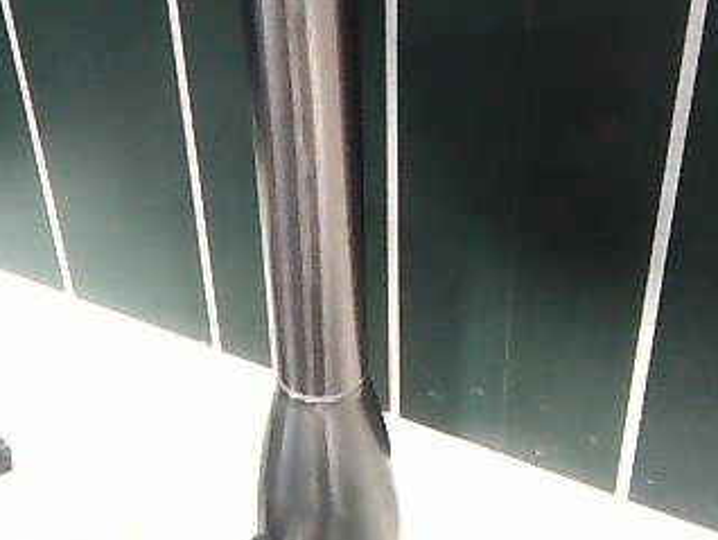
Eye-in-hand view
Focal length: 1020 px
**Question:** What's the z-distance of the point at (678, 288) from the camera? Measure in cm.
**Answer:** Somewhere near 29.6 cm.

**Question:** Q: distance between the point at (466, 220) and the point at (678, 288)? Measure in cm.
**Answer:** I'd say 6.1 cm.

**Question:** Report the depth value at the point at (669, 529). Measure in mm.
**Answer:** Around 343 mm.

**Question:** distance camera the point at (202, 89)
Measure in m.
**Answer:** Its depth is about 0.340 m.

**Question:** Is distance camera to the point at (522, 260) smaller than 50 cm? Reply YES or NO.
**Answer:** YES

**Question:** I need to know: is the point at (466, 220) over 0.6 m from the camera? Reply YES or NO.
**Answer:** NO

